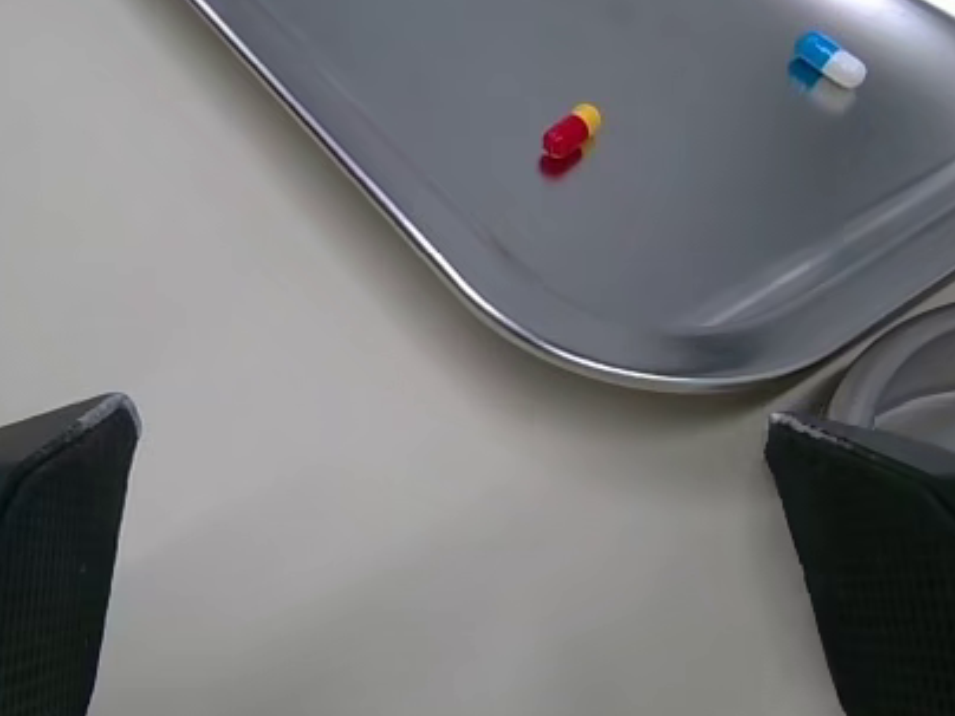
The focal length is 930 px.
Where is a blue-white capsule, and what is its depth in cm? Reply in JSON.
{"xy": [816, 48], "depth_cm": 23.3}
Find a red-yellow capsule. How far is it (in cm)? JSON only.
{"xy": [575, 131], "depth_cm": 21.4}
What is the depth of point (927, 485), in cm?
7.4
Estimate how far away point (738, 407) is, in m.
0.177
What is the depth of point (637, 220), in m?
0.204
